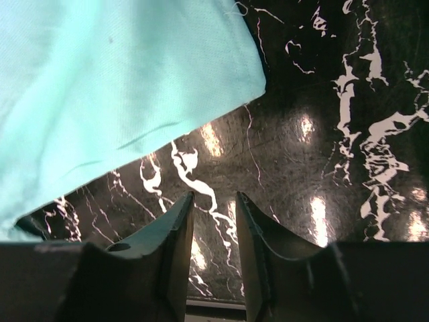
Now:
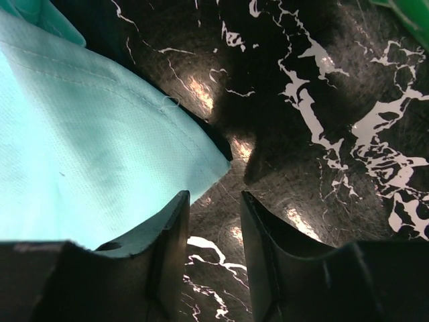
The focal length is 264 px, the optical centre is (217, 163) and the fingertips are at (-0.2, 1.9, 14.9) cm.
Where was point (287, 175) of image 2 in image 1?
[305, 148]
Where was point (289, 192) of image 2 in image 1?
[299, 163]
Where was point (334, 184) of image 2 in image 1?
[336, 167]
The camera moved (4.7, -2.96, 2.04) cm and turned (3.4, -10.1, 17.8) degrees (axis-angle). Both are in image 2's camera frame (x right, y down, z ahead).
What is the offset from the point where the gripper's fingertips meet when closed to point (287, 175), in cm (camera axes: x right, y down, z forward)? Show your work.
Same point in image 1: (305, 148)
Lens distortion: small
Corrected for the turn = (305, 148) rotated by (-3.4, 10.1, -17.8) degrees = (352, 127)
Disparity in x = 352 - 287 = 65 px
Pixels from centre = 352 - 217 = 135 px
Depth = (focal length * move right - pixels from centre * move ahead) / disparity = (264 * 4.7 - 135 * 2.04) / 65 = (1240.8 - 275.4) / 65 = 965.4 / 65 = 14.9 cm
Right of the camera = (x - centre x) * depth / focal length = (287 - 217) * 14.9 / 264 = 4.0 cm
Down from the camera = (y - centre y) * depth / focal length = (175 - 163) * 14.9 / 264 = 0.7 cm
From the fingertips = (right, down, depth) - fingertips = (4.0, 0.7, 14.9) - (-0.2, 1.9, 14.9) = (4.2, -1.2, 0.0) cm
If I closed now, would that point be between the fingertips? maybe
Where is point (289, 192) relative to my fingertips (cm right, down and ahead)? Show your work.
Same point in image 1: (299, 163)
Lens distortion: small
Corrected for the turn = (299, 163) rotated by (-3.4, 10.1, -17.8) degrees = (351, 145)
Disparity in x = 351 - 289 = 62 px
Pixels from centre = 351 - 217 = 134 px
Depth = (focal length * move right - pixels from centre * move ahead) / disparity = (264 * 4.7 - 134 * 2.04) / 62 = (1240.8 - 273.36) / 62 = 967.44 / 62 = 15.6 cm
Right of the camera = (x - centre x) * depth / focal length = (289 - 217) * 15.6 / 264 = 4.3 cm
Down from the camera = (y - centre y) * depth / focal length = (192 - 163) * 15.6 / 264 = 1.7 cm
From the fingertips = (right, down, depth) - fingertips = (4.3, 1.7, 15.6) - (-0.2, 1.9, 14.9) = (4.5, -0.2, 0.7) cm
If I closed now, would that point be between the fingertips? maybe
